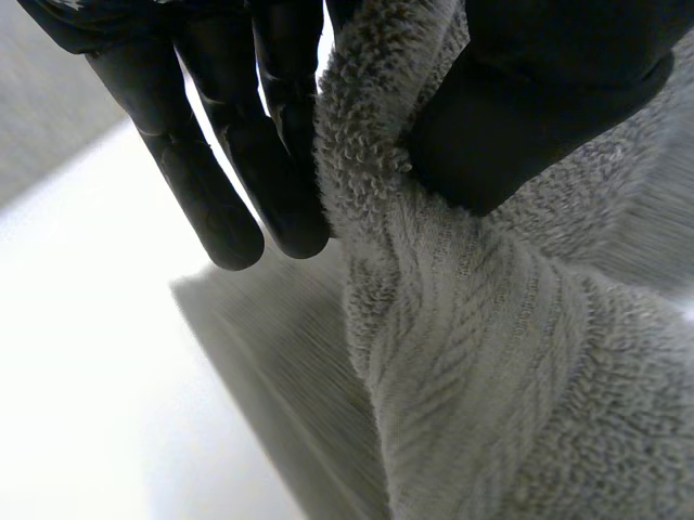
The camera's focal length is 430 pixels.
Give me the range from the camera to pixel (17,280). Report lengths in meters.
Looks like 0.374 m.
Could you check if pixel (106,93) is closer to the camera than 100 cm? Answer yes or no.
Yes
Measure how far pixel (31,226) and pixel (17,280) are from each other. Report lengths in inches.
~4.1 in
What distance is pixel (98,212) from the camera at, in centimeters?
Depth: 40.5 cm.
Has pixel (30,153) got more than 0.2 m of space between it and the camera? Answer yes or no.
Yes
